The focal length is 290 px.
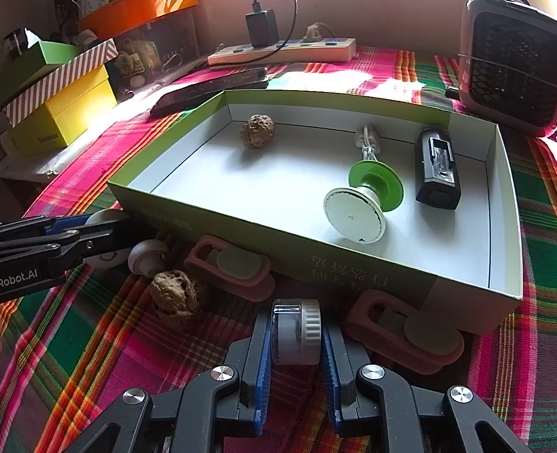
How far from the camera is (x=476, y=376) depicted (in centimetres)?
9.3

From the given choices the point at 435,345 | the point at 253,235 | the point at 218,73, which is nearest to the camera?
the point at 435,345

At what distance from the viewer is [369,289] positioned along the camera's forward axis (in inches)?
4.61

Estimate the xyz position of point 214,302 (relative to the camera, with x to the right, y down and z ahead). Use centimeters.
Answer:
(-3.3, 3.9, 14.4)

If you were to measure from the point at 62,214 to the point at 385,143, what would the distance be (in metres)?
0.310

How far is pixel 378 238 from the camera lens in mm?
140

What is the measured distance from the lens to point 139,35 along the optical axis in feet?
1.497

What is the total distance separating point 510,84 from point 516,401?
257 mm

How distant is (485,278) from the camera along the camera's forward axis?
0.395 ft

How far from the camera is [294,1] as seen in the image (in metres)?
0.472

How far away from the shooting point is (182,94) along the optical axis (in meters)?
0.361

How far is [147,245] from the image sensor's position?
0.149 m

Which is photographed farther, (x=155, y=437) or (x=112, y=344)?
(x=112, y=344)

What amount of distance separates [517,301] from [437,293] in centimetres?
3.4

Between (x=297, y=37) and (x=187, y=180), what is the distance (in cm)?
49.1

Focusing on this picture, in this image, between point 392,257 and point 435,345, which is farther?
point 392,257

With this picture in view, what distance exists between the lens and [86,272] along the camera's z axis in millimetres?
178

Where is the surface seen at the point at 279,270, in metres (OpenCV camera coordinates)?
(0.000, 0.021, 0.140)

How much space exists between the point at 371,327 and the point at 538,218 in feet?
0.501

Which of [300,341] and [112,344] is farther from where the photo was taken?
[112,344]

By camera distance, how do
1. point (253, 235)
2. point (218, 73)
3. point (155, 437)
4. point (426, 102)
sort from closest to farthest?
point (155, 437), point (253, 235), point (426, 102), point (218, 73)

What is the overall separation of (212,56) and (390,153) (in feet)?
1.359

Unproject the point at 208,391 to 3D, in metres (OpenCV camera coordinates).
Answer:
(-0.020, 0.045, 0.069)
